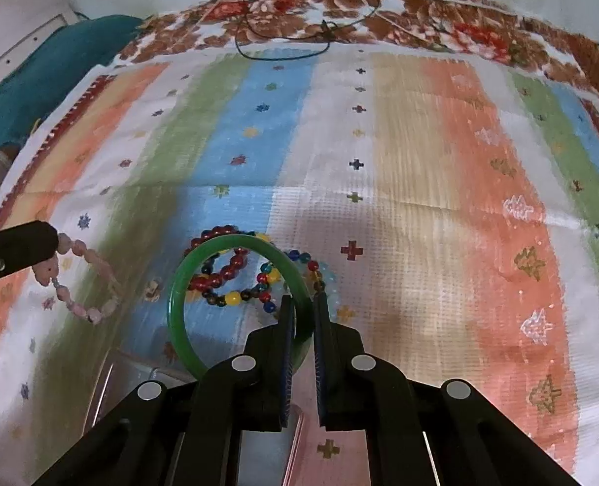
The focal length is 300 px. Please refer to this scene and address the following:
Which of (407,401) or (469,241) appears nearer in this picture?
(407,401)

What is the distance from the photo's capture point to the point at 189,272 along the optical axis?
13.3 centimetres

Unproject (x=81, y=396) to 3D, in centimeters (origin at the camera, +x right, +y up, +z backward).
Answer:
(-21.2, -15.0, -20.9)

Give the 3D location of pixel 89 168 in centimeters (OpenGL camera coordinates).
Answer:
(-34.1, 11.8, -39.5)

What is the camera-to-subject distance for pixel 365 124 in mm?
372

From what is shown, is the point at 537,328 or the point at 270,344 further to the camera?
the point at 537,328

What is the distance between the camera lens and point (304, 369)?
224 millimetres

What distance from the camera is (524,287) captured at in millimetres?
234

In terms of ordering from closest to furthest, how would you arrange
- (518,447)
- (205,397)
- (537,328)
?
(518,447), (205,397), (537,328)

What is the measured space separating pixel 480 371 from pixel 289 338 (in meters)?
0.202

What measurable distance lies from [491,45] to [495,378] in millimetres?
705

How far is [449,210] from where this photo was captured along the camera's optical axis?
286 mm

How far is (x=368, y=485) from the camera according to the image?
16.5 cm

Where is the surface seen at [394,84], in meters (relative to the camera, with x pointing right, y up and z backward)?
(0.152, 0.256, -0.426)

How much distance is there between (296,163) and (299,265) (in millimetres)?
133

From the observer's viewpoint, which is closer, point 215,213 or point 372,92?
point 215,213

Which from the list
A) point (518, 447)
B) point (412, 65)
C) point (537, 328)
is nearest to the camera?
point (518, 447)

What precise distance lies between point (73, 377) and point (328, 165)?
36.3cm

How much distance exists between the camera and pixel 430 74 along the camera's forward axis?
0.442 meters

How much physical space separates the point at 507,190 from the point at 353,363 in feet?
1.082

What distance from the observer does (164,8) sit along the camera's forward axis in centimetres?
70.7

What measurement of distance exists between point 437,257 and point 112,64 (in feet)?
3.049

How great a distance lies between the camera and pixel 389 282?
0.837ft
